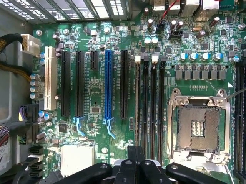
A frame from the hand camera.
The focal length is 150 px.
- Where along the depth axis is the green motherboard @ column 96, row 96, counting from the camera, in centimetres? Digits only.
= 21.0
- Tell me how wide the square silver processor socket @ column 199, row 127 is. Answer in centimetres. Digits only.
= 4.7
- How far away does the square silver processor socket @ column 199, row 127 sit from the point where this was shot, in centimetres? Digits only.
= 19.3
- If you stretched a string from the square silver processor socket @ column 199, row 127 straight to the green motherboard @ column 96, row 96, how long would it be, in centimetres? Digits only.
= 14.2
